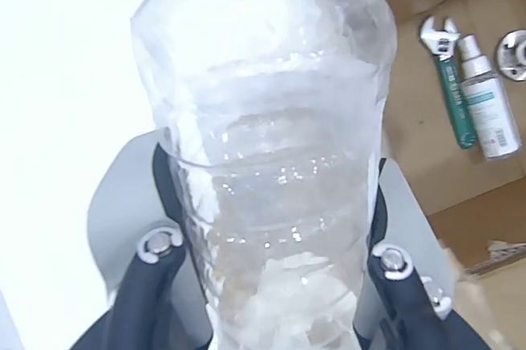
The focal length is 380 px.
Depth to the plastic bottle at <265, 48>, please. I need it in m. 0.086 metres
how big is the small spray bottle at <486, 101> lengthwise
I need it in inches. 5.6 inches
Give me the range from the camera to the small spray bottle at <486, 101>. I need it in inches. 16.2 inches
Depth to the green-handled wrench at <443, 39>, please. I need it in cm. 43.1 centimetres
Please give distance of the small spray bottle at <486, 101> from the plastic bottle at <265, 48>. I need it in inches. 15.7 inches
